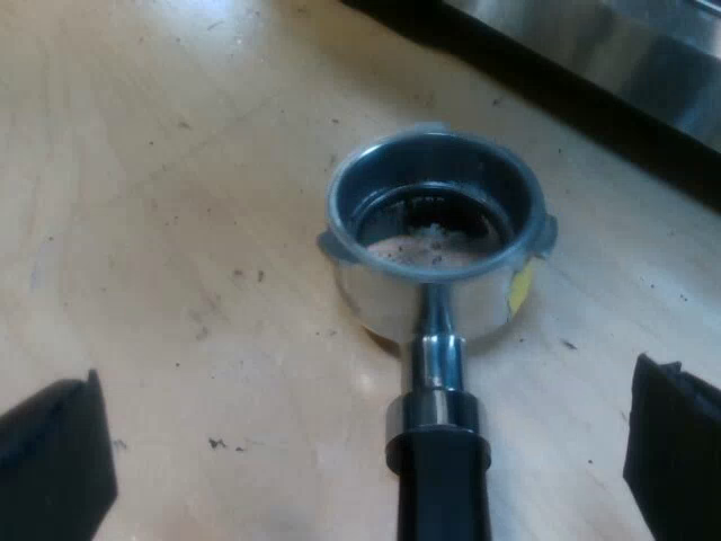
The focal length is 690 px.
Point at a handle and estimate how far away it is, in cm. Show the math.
Location: (442, 462)
Edge pixels: (400, 484), (485, 483)
Span in the image = sqrt((485 - 400)**2 + (484 - 483)**2) = 85 px
Actual span ~ 1.9 cm
Depth = focal length * actual span / span in the image = 690 * 1.9 / 85 = 15.4 cm
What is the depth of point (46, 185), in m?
0.244
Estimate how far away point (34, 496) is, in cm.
8.7
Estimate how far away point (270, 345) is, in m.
0.206
